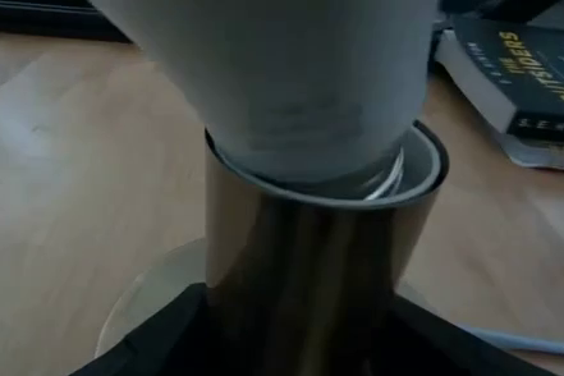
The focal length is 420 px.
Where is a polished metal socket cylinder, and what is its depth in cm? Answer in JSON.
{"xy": [310, 253], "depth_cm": 6.5}
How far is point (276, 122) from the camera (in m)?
0.056
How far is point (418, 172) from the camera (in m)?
0.069
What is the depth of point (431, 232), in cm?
17.7
